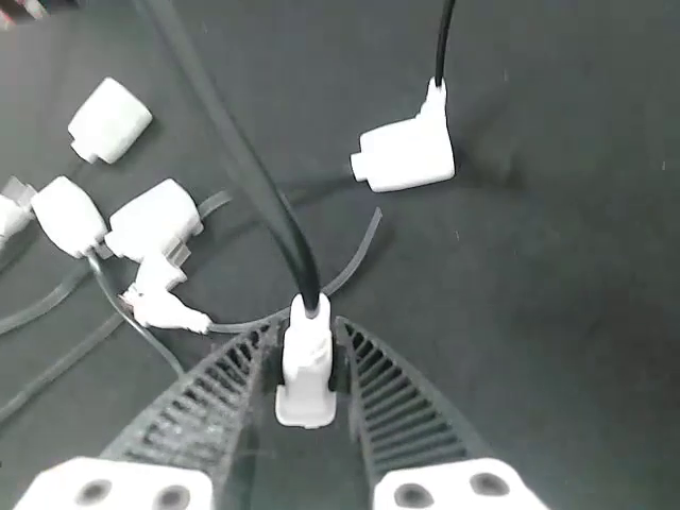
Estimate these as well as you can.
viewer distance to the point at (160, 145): 31.9 cm
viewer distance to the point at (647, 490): 19.3 cm
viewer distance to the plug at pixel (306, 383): 11.9 cm
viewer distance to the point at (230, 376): 10.0 cm
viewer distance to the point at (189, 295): 27.9 cm
